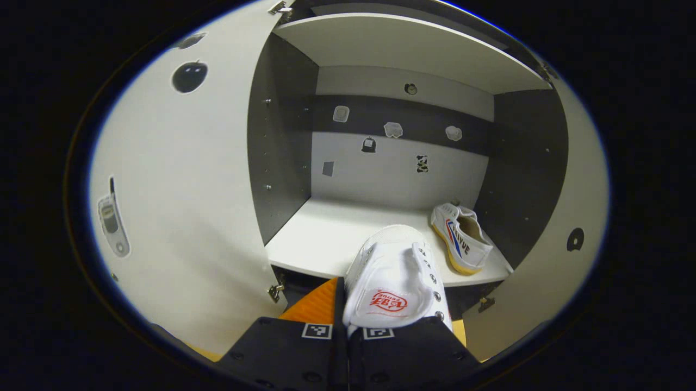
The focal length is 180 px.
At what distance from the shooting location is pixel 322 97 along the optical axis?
37.5cm

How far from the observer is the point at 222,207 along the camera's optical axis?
0.16 metres

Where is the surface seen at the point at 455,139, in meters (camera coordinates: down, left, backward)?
(-0.170, -0.287, -0.371)

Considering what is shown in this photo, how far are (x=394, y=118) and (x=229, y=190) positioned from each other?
1.284 ft

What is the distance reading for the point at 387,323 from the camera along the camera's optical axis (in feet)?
0.23

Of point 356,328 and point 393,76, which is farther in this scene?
point 393,76

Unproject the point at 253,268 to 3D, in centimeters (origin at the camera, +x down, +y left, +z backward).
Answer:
(12.6, 14.5, -21.9)

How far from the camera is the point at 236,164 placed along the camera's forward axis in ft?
0.57

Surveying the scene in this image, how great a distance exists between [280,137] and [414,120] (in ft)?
1.04

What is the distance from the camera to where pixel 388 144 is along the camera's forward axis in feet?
1.35

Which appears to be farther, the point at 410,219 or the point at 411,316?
the point at 410,219

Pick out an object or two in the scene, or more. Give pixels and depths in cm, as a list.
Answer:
- shoe cabinet (283, 162): 30.4 cm

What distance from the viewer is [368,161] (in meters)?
0.44

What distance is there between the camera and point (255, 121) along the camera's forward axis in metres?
0.19

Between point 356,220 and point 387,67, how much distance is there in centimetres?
45.6

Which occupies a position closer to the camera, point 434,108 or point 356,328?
point 356,328

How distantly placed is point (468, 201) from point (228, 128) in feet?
1.93

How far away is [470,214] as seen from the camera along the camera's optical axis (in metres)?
0.29
